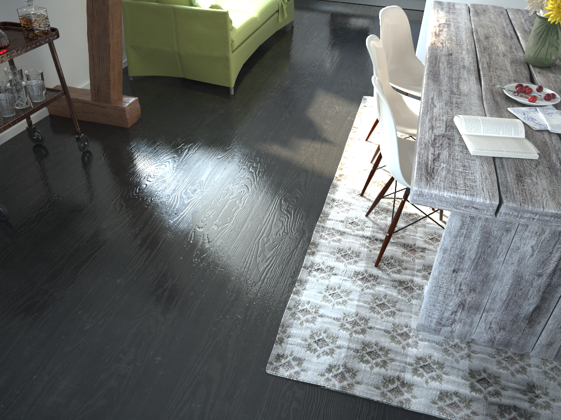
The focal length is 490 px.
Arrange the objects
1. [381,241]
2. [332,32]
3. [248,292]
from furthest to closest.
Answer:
[332,32] → [381,241] → [248,292]

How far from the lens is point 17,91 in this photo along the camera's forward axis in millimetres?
2440

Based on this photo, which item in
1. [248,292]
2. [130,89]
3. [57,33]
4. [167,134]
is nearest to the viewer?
[248,292]

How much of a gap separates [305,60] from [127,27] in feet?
5.25

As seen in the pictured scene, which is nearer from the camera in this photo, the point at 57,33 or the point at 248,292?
the point at 248,292

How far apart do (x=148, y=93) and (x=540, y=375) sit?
10.4 feet

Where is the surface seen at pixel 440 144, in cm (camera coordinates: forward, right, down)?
(155, 51, -21)

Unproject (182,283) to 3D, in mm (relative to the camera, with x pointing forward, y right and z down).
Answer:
(2097, -422, 316)

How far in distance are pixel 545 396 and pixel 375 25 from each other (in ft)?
15.6

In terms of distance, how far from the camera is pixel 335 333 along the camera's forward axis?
189 centimetres

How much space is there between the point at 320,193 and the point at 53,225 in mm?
1381

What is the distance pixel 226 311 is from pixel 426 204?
979mm

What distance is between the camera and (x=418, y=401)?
5.47 ft

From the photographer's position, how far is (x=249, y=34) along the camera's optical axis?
13.1ft

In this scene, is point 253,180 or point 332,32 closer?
point 253,180

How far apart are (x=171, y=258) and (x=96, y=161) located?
3.37 ft

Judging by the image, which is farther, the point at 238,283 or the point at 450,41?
the point at 450,41

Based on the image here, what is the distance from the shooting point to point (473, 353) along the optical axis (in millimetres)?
1842

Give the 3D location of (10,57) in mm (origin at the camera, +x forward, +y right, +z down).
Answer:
(2251, -1250, -707)

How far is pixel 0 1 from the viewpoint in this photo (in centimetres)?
282

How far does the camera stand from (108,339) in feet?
6.04

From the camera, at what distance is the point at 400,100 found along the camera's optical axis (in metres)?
2.71

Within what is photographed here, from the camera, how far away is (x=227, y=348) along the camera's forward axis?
1828 mm
